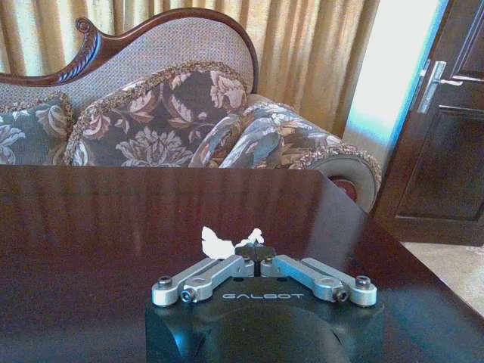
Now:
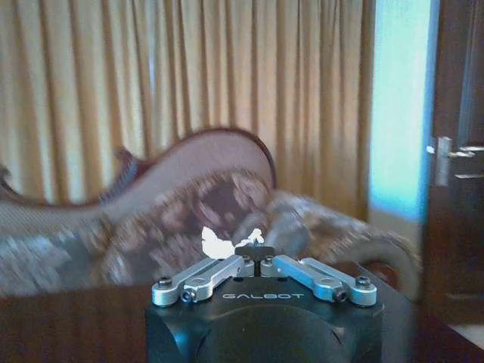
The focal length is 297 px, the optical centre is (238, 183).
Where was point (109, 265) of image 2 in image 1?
[71, 151]
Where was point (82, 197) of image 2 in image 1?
[38, 72]
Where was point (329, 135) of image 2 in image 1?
[322, 41]
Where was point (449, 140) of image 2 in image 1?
[445, 65]
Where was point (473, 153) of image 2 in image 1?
[462, 83]
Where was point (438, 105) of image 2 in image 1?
[447, 21]
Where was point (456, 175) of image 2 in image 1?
[438, 104]
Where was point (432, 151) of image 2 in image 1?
[423, 75]
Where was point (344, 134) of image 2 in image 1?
[338, 42]
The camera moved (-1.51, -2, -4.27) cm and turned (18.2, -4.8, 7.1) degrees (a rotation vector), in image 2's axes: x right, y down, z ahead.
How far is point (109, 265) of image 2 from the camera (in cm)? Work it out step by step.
In image 1: (71, 151)
Lens distortion: small
Without the rotation = (71, 151) rotated by (-18.2, 4.8, -7.1) degrees = (102, 265)
Disparity in x = 102 - 109 = -7 px, too small to triangulate
Depth ≈ 122.9 cm
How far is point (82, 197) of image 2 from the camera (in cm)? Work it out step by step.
In image 1: (38, 72)
Lens distortion: small
Without the rotation = (38, 72) rotated by (-18.2, 4.8, -7.1) degrees = (76, 195)
Disparity in x = 76 - 82 = -6 px, too small to triangulate
Depth ≈ 191.3 cm
